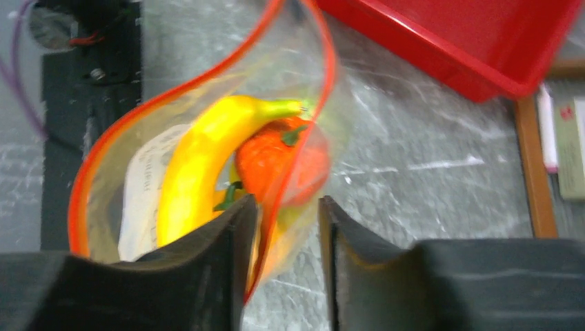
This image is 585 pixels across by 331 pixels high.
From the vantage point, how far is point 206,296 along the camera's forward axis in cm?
7.3

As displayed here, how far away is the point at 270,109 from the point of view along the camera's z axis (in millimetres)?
211

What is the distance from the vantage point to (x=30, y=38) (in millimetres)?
391

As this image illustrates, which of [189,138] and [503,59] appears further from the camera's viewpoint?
[503,59]

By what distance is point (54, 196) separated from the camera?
0.36 m

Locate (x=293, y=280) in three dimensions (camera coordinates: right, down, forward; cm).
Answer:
(-0.5, 13.7, 35.3)

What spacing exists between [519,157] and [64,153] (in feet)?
1.88

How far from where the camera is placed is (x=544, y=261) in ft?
0.11

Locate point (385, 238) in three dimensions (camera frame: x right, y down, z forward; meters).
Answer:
(0.107, 0.090, 0.363)

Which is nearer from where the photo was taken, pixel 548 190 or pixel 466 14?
pixel 548 190

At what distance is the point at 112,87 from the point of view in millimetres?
383

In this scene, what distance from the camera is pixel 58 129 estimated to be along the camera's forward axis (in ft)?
1.22

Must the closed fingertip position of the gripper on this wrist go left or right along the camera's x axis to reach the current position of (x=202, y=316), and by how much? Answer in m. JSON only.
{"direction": "left", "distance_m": 0.017}

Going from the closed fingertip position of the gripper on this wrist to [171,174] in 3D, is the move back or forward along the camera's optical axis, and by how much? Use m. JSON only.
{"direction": "forward", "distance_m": 0.044}

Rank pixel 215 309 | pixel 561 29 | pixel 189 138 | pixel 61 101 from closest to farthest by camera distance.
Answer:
pixel 215 309 < pixel 189 138 < pixel 561 29 < pixel 61 101

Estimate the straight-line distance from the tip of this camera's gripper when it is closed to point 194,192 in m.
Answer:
0.08

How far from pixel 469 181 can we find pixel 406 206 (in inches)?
3.46

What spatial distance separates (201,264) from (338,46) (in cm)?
38.1

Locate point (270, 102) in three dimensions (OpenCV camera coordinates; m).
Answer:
(-0.019, -0.044, 0.213)

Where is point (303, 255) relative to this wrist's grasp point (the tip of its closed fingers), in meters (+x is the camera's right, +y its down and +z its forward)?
(0.012, 0.091, 0.208)

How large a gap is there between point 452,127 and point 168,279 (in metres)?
0.41

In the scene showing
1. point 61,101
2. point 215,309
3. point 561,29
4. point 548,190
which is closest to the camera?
point 215,309

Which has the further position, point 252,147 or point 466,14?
point 466,14

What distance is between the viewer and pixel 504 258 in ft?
0.11

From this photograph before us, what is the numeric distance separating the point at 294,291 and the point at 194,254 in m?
0.30

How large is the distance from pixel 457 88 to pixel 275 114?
0.935ft

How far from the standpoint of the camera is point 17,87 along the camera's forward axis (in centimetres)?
38.1
